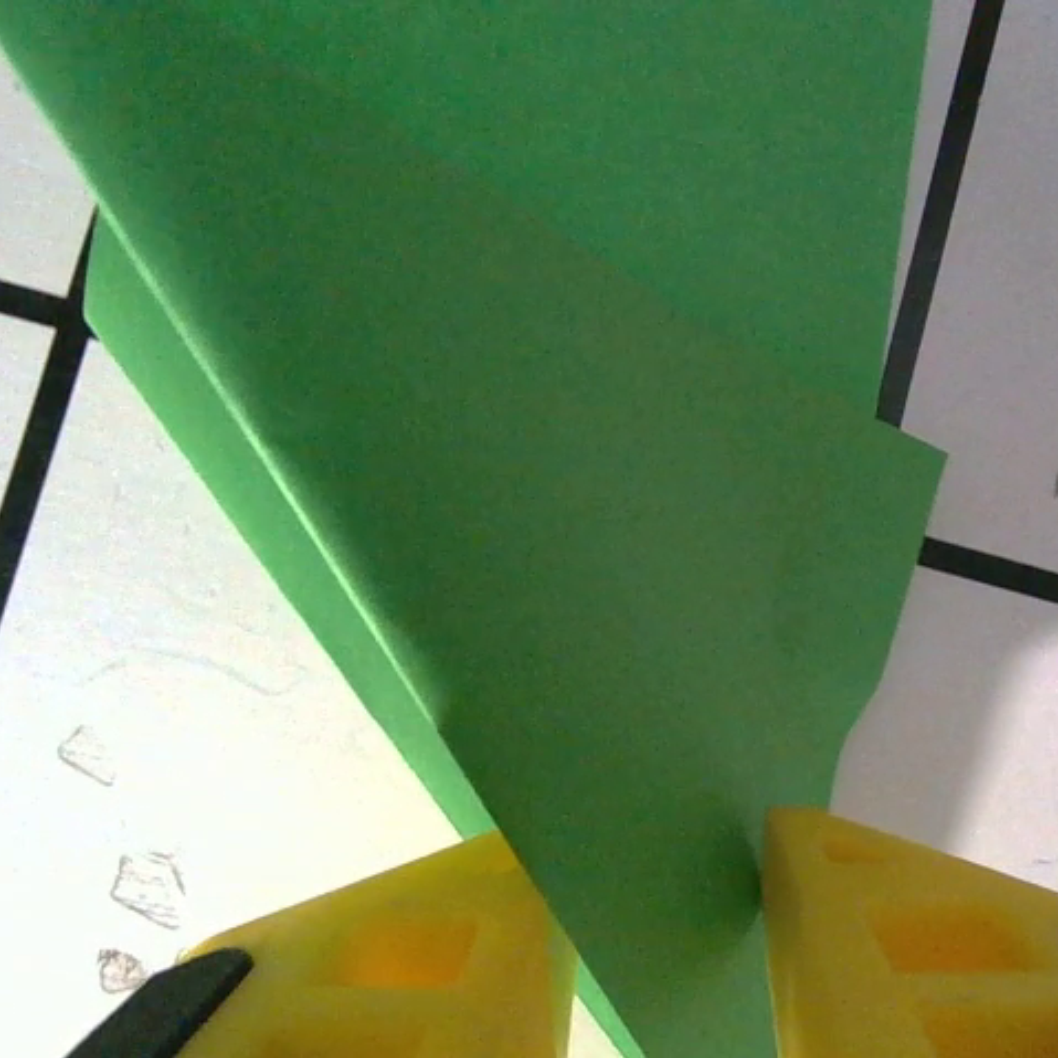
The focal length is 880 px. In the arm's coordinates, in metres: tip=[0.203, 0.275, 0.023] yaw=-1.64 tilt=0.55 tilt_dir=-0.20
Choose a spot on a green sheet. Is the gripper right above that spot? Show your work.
Green sheet: pixel (524, 409)
Going straight down, the gripper lands at: (668, 861)
Gap right in the image ≈ -0.013 m
Gap up in the image ≈ 0.045 m
Image right, in the arm's axes = (cos(yaw), sin(yaw)) = (cos(-1.64), sin(-1.64)) = (-0.069, -0.998)
Image up, in the arm's axes = (-sin(yaw), cos(yaw)) = (0.998, -0.069)
Move = gap right × image right + gap up × image up = -0.013 × (-0.069, -0.998) + 0.045 × (0.998, -0.069) = (0.046, 0.010) m
New position = tip + move = (0.203, 0.275) + (0.046, 0.010) = (0.249, 0.285) m
Length of the move = √(0.046² + 0.010²) = 0.047 m
Lined up (within 0.02 m)? 0.047 ≥ 0.02, so no
